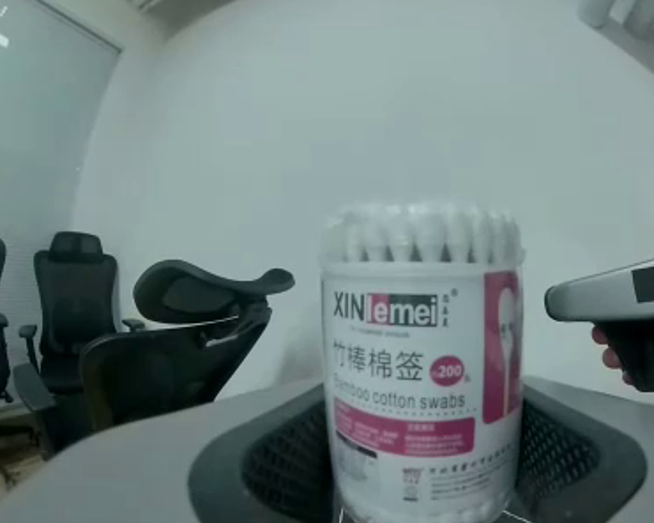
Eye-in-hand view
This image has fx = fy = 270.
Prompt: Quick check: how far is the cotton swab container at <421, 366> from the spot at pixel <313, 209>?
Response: I get 93.6 cm.

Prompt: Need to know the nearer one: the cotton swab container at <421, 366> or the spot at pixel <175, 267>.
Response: the cotton swab container at <421, 366>

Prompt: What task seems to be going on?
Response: Handling an item at a table

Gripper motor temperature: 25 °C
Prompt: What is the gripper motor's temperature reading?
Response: The gripper motor temperature reads 25 °C.

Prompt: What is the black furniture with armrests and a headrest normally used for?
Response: It is normally used for sitting on, such as at a desk.

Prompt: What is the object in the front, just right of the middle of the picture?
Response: A container of cotton swabs

